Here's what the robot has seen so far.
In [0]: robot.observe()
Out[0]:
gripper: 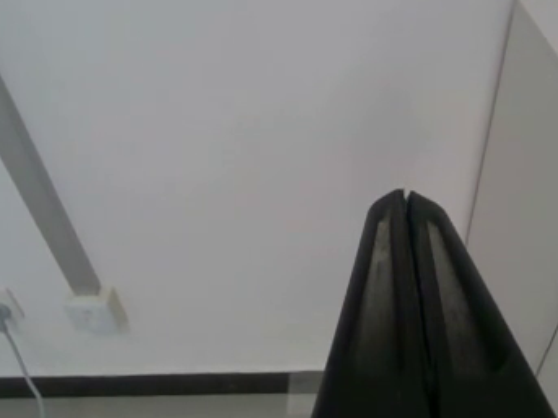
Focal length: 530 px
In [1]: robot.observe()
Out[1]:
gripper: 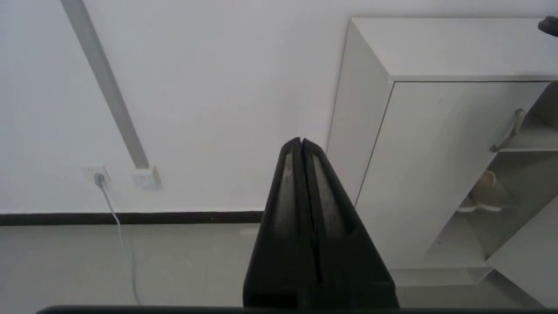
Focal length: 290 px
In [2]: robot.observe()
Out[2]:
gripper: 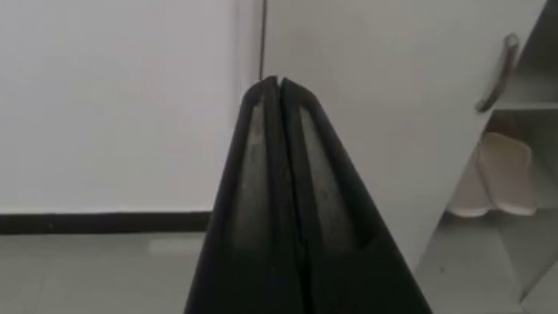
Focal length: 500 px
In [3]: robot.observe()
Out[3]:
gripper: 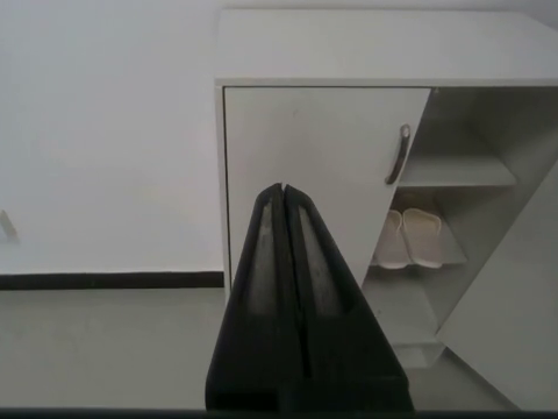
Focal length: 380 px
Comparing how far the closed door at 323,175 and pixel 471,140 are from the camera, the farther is pixel 471,140.
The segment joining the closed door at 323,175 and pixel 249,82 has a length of 152 mm.
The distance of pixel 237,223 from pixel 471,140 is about 447 mm.
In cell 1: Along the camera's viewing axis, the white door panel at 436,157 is 468 mm out.
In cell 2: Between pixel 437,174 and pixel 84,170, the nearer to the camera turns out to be pixel 437,174.
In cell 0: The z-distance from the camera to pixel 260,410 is 896 mm.
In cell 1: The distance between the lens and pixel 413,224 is 613 mm.
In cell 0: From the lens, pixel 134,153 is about 615 mm away.
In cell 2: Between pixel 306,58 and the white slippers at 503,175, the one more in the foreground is pixel 306,58.
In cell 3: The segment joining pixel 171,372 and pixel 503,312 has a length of 670 mm.
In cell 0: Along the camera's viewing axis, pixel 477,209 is 593 mm out.
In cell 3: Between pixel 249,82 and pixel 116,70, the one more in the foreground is pixel 249,82.
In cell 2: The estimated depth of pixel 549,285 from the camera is 758 mm.
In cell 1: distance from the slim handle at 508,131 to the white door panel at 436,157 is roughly 107 mm
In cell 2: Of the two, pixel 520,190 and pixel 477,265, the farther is pixel 477,265.
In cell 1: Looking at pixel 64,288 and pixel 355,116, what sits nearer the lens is pixel 355,116.
